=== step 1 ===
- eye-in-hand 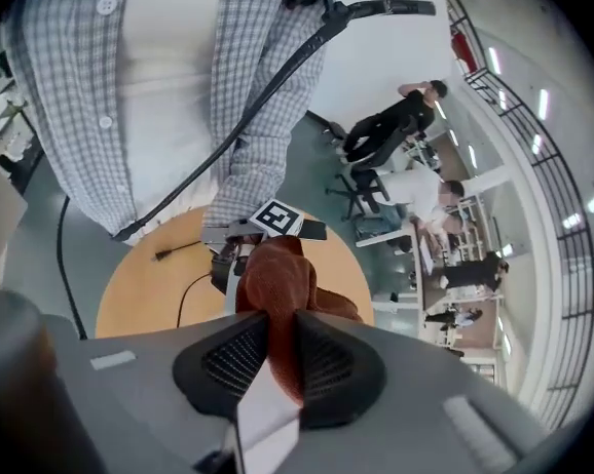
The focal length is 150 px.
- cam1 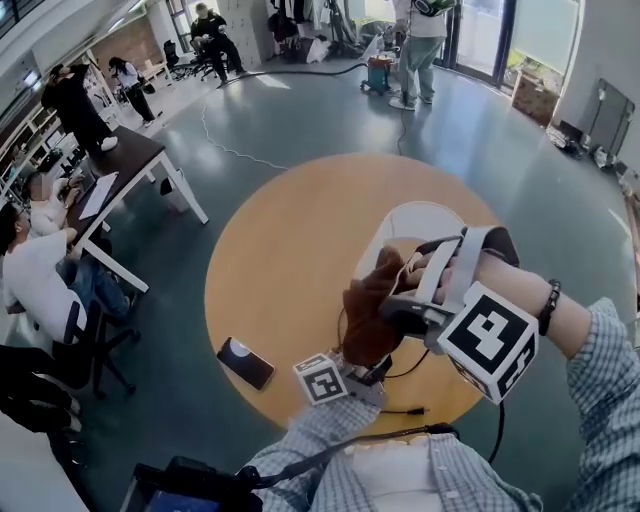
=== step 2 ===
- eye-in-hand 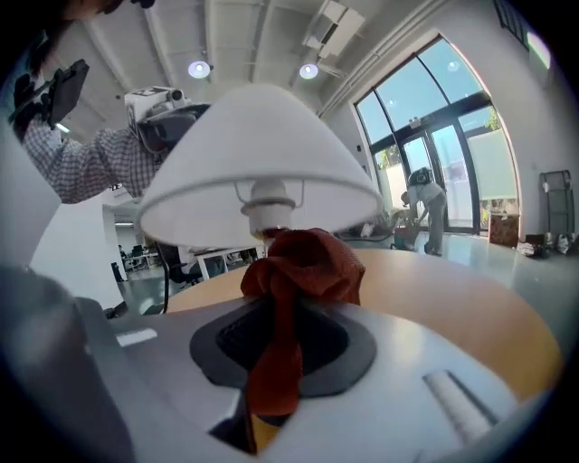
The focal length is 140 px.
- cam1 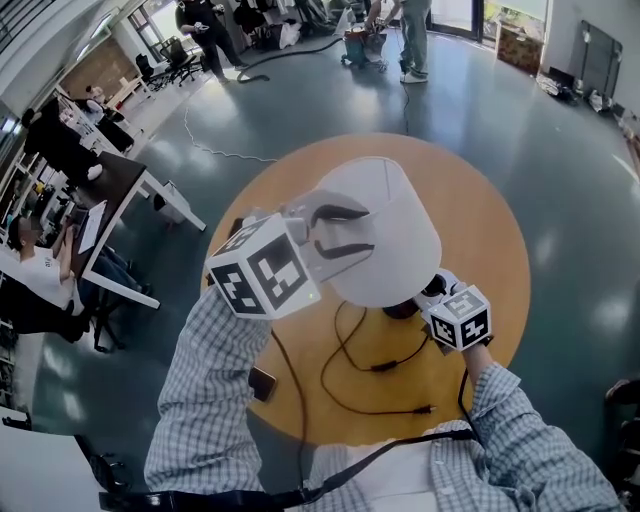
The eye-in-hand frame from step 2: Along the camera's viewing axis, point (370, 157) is 3.25 m out.
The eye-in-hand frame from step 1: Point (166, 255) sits 0.31 m from the camera.
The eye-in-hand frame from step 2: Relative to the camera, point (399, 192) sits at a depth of 2.84 m.
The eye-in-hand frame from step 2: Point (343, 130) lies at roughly 3.67 m from the camera.
